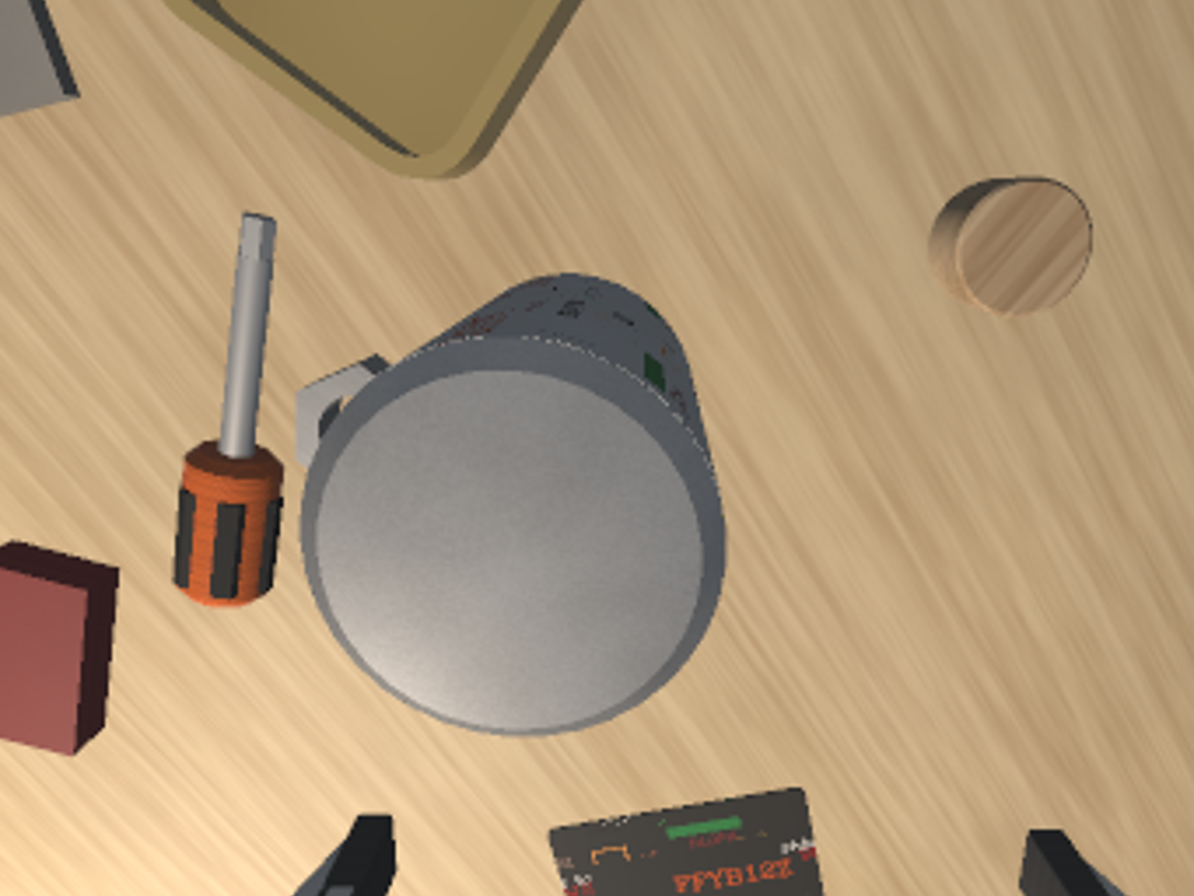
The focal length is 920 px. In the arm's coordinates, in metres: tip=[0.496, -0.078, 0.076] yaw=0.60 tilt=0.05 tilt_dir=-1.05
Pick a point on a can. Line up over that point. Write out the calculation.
Can: pixel (523, 512)
Where the gripper would land: (676, 506)
Error right in the picture ≈ -0.027 m
Error up in the picture ≈ 0.039 m
Picture right, in the arm's axes = (cos(yaw), sin(yaw)) = (cos(0.60), sin(0.60)) = (0.825, 0.565)
Picture up, in the arm's axes = (-sin(yaw), cos(yaw)) = (-0.565, 0.825)
Move = error right × picture right + error up × picture up = -0.027 × (0.825, 0.565) + 0.039 × (-0.565, 0.825) = (-0.044, 0.017) m
New position = tip + move = (0.496, -0.078) + (-0.044, 0.017) = (0.452, -0.061) m
Distance to move = √((-0.044)² + 0.017²) = 0.047 m
Lined up to begin with (within 0.02 m)? 0.047 ≥ 0.02, so no
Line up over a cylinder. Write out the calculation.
Cylinder: pixel (1010, 246)
Where the gripper would land: (676, 506)
Error right in the picture ≈ 0.075 m
Error up in the picture ≈ 0.072 m
Picture right, in the arm's axes = (cos(yaw), sin(yaw)) = (cos(0.60), sin(0.60)) = (0.825, 0.565)
Picture up, in the arm's axes = (-sin(yaw), cos(yaw)) = (-0.565, 0.825)
Move = error right × picture right + error up × picture up = 0.075 × (0.825, 0.565) + 0.072 × (-0.565, 0.825) = (0.021, 0.102) m
New position = tip + move = (0.496, -0.078) + (0.021, 0.102) = (0.517, 0.024) m
Distance to move = √(0.021² + 0.102²) = 0.104 m
Lined up to begin with (within 0.02 m)? 0.104 ≥ 0.02, so no
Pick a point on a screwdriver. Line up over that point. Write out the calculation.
Screwdriver: pixel (236, 470)
Where the gripper would land: (676, 506)
Error right in the picture ≈ -0.114 m
Error up in the picture ≈ 0.015 m
Picture right, in the arm's axes = (cos(yaw), sin(yaw)) = (cos(0.60), sin(0.60)) = (0.825, 0.565)
Picture up, in the arm's axes = (-sin(yaw), cos(yaw)) = (-0.565, 0.825)
Move = error right × picture right + error up × picture up = -0.114 × (0.825, 0.565) + 0.015 × (-0.565, 0.825) = (-0.103, -0.052) m
New position = tip + move = (0.496, -0.078) + (-0.103, -0.052) = (0.393, -0.130) m
Distance to move = √((-0.103)² + (-0.052)²) = 0.115 m
Lined up to begin with (within 0.02 m)? 0.115 ≥ 0.02, so no
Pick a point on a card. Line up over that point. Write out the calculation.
Card: pixel (691, 869)
Where the gripper would land: (676, 506)
Error right in the picture ≈ 0.008 m
Error up in the picture ≈ -0.128 m
Picture right, in the arm's axes = (cos(yaw), sin(yaw)) = (cos(0.60), sin(0.60)) = (0.825, 0.565)
Picture up, in the arm's axes = (-sin(yaw), cos(yaw)) = (-0.565, 0.825)
Move = error right × picture right + error up × picture up = 0.008 × (0.825, 0.565) + (-0.128) × (-0.565, 0.825) = (0.079, -0.101) m
New position = tip + move = (0.496, -0.078) + (0.079, -0.101) = (0.575, -0.179) m
Distance to move = √(0.079² + (-0.101)²) = 0.128 m
Lined up to begin with (within 0.02 m)? 0.128 ≥ 0.02, so no
